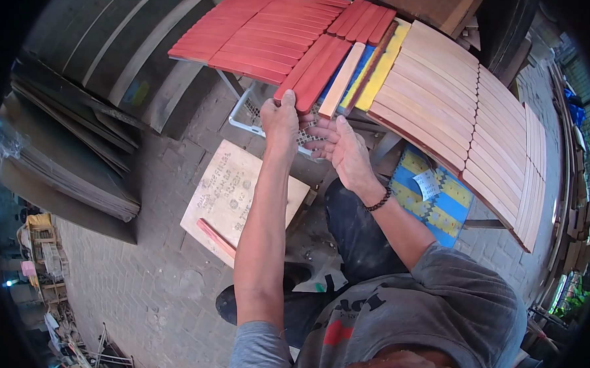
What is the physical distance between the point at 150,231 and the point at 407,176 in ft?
4.661

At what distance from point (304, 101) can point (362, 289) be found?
406 millimetres

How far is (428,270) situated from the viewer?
0.891ft

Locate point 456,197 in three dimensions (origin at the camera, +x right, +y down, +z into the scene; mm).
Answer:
(639, 50, 613)

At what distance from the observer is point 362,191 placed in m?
0.346

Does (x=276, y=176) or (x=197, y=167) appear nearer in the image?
(x=276, y=176)

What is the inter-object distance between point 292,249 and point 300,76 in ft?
2.443

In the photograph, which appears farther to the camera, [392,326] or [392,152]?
[392,152]

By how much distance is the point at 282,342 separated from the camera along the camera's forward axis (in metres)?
0.216

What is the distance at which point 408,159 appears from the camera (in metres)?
0.661

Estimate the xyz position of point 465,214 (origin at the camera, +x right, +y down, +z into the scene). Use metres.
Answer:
(0.694, 0.121, 0.601)

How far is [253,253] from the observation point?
28.2 centimetres

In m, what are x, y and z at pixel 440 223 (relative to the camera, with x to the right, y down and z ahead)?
(0.562, 0.152, 0.625)

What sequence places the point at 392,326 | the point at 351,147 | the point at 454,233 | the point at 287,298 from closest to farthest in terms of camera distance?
the point at 392,326
the point at 351,147
the point at 287,298
the point at 454,233

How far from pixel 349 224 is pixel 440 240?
511 mm

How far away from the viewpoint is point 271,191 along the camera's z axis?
0.300m

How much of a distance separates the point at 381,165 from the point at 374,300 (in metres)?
0.547

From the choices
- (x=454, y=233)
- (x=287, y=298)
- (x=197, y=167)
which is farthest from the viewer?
(x=197, y=167)

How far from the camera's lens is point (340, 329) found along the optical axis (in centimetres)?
25.8

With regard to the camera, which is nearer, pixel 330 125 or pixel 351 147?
pixel 351 147

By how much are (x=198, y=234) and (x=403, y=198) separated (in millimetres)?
722

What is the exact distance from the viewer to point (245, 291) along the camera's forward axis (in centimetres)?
26.5

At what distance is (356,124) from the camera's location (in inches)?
31.42
